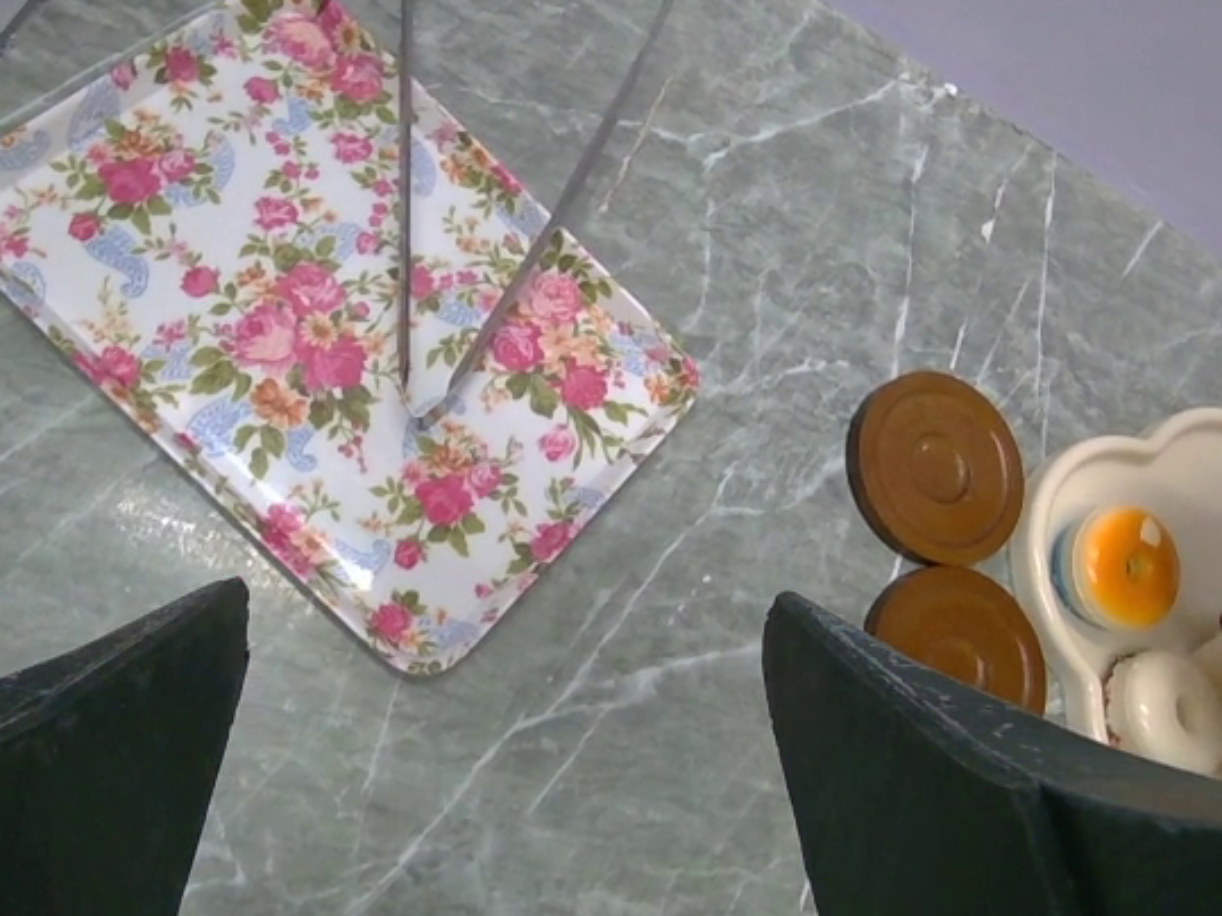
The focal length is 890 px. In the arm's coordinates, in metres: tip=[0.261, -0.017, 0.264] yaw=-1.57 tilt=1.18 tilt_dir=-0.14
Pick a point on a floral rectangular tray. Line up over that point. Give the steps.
Floral rectangular tray: pixel (187, 218)
Spot straight below the gripper: (341, 692)
Error right in the image ≈ -0.086 m
Error up in the image ≈ 0.209 m
Image right, in the arm's axes = (cos(yaw), sin(yaw)) = (cos(-1.57), sin(-1.57)) = (0.001, -1.000)
Image up, in the arm's axes = (-sin(yaw), cos(yaw)) = (1.000, 0.001)
Move = error right × image right + error up × image up = -0.086 × (0.001, -1.000) + 0.209 × (1.000, 0.001) = (0.209, 0.086) m
New position = tip + move = (0.261, -0.017) + (0.209, 0.086) = (0.470, 0.069) m
Length of the move = √(0.209² + 0.086²) = 0.226 m
Lined up before moving (within 0.02 m)? 0.226 ≥ 0.02, so no
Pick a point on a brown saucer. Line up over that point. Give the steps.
Brown saucer: pixel (937, 475)
Spot straight below the gripper: (341, 692)
Error right in the image ≈ 0.311 m
Error up in the image ≈ 0.125 m
Image right, in the arm's axes = (cos(yaw), sin(yaw)) = (cos(-1.57), sin(-1.57)) = (0.001, -1.000)
Image up, in the arm's axes = (-sin(yaw), cos(yaw)) = (1.000, 0.001)
Move = error right × image right + error up × image up = 0.311 × (0.001, -1.000) + 0.125 × (1.000, 0.001) = (0.125, -0.311) m
New position = tip + move = (0.261, -0.017) + (0.125, -0.311) = (0.386, -0.328) m
Length of the move = √(0.125² + (-0.311)²) = 0.335 m
Lined up before moving (within 0.02 m)? 0.335 ≥ 0.02, so no
